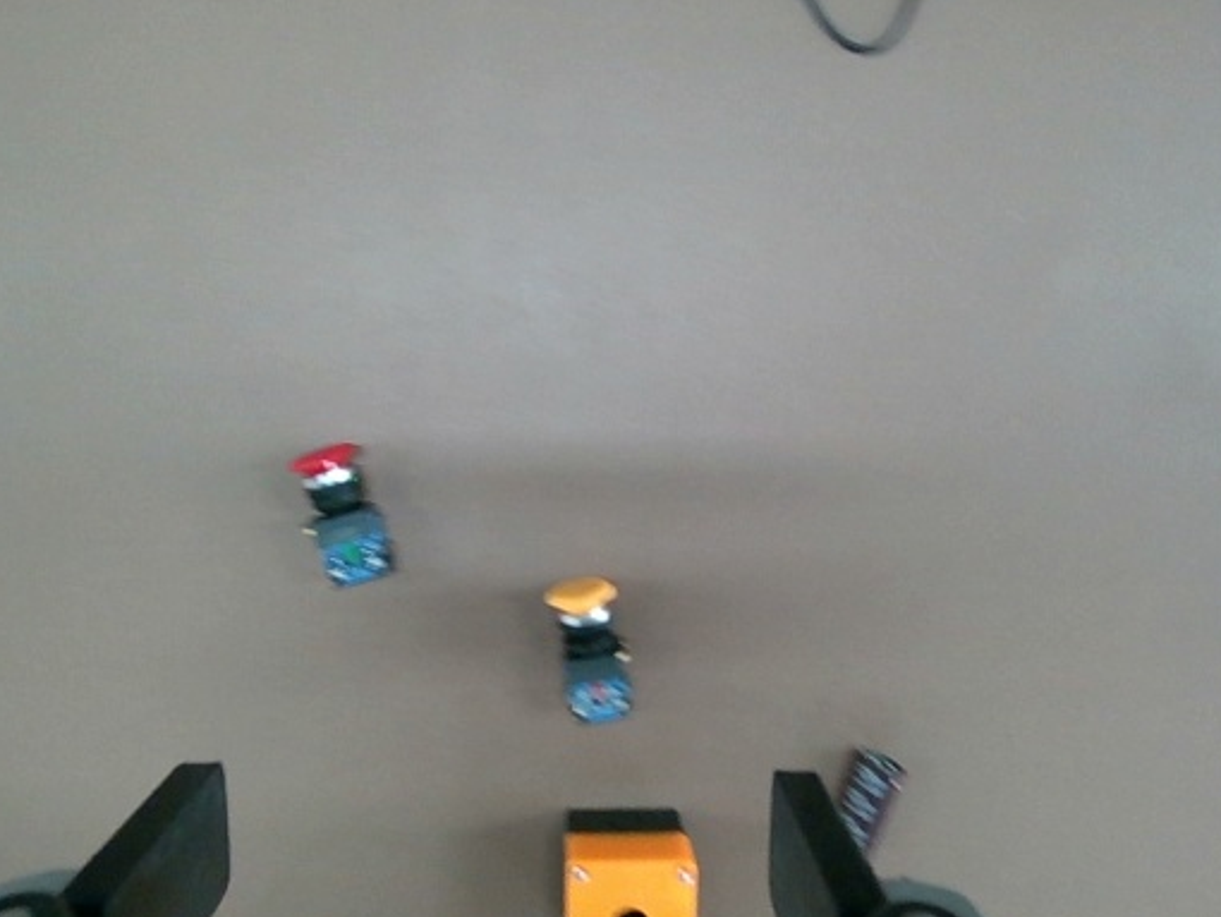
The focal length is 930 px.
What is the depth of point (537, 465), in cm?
55.2
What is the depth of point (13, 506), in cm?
54.7
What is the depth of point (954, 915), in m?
0.107
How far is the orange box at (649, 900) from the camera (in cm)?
52.5
